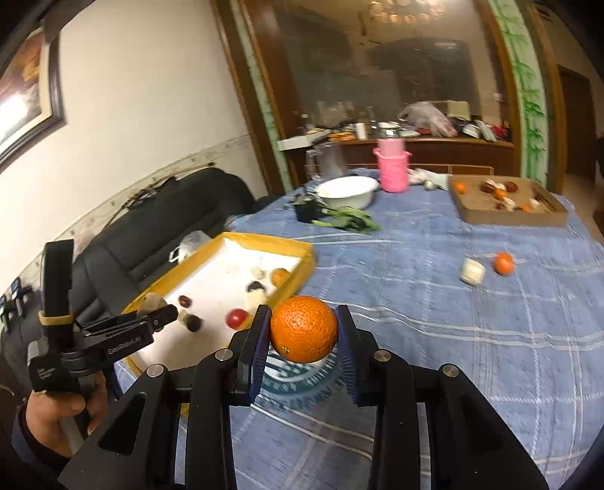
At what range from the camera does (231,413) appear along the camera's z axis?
19.7cm

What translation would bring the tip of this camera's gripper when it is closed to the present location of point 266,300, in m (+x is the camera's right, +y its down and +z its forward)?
(-0.044, 0.026, 0.158)

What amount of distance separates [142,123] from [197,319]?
1.335m

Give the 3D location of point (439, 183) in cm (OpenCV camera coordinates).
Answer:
(37.7, -18.3, 52.4)

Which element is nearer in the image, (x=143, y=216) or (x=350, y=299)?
(x=350, y=299)

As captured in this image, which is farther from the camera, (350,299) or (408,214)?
(408,214)

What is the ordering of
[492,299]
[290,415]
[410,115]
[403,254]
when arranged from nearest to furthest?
[290,415] < [492,299] < [403,254] < [410,115]

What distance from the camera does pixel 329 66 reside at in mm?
971

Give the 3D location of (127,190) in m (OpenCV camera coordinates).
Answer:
(-0.966, -0.339, 1.003)

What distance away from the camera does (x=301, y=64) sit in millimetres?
1053

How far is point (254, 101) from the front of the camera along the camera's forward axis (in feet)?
4.204

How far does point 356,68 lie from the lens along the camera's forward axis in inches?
35.11

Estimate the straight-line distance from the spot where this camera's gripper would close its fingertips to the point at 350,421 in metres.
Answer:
0.134

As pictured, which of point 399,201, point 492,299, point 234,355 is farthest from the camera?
point 399,201

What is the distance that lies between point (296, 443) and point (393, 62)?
4.310ft

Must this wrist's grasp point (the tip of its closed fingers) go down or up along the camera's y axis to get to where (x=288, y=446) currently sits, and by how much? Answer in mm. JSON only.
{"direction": "down", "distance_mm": 144}

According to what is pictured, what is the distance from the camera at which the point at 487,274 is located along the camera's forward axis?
0.847 ft

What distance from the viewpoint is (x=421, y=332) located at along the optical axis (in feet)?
0.752

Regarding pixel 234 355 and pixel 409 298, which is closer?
pixel 234 355

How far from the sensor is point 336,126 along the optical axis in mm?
1186

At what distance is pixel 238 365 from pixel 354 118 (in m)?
1.318

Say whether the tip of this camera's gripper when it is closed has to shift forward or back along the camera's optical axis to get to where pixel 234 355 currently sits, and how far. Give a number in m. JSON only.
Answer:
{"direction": "back", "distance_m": 0.054}

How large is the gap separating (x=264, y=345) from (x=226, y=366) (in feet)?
0.080

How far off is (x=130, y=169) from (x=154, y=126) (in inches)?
12.03

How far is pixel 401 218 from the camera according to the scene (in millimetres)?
449

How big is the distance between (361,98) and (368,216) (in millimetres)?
933

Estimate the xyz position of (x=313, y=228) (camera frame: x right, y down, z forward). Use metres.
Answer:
(0.028, -0.046, 0.462)
